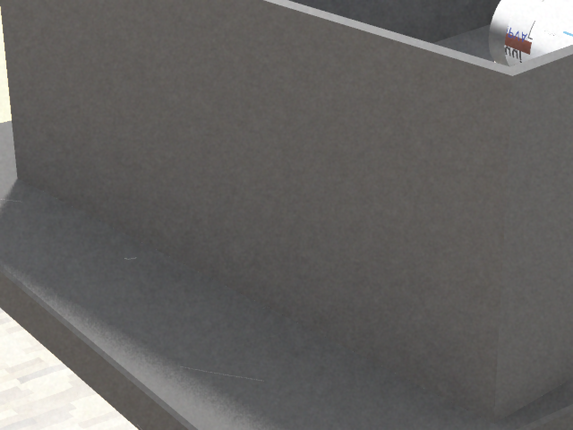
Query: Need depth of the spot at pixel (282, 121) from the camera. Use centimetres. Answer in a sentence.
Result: Relative to the camera, the spot at pixel (282, 121) sits at a depth of 72.5cm.
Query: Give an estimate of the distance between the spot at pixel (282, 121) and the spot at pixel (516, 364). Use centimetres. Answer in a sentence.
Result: Measured in 3D, the distance from the spot at pixel (282, 121) to the spot at pixel (516, 364) is 16.6cm.
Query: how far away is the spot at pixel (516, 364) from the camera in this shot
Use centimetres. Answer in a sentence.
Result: The range from the camera to the spot at pixel (516, 364) is 67.3cm.
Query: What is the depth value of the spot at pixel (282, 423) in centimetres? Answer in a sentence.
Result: Along the camera's viewing axis, the spot at pixel (282, 423) is 67.8cm out.
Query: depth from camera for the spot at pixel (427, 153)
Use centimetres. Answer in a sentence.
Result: The spot at pixel (427, 153) lies at roughly 65.5cm from the camera.
